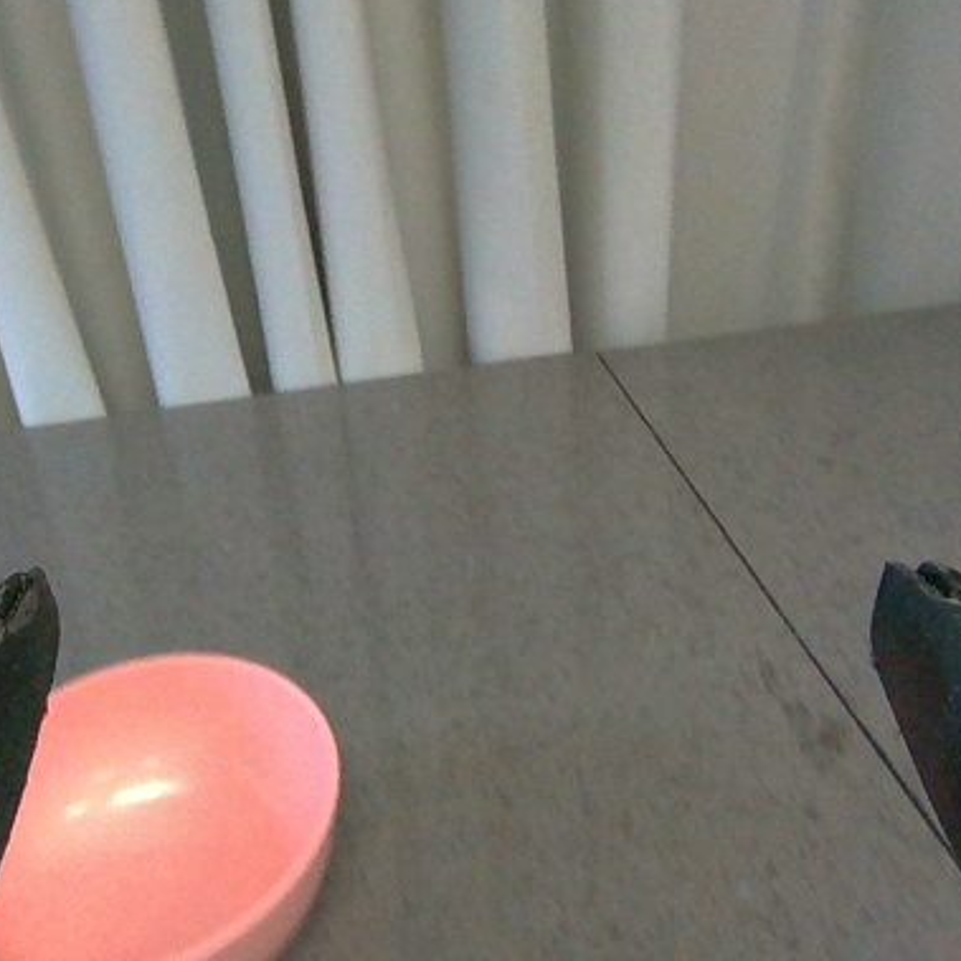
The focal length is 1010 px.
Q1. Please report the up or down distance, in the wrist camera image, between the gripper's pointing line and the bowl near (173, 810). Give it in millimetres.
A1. down 269 millimetres

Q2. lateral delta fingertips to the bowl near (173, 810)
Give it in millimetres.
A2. left 76 millimetres

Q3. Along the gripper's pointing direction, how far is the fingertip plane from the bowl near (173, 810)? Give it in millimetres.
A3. ~171 millimetres

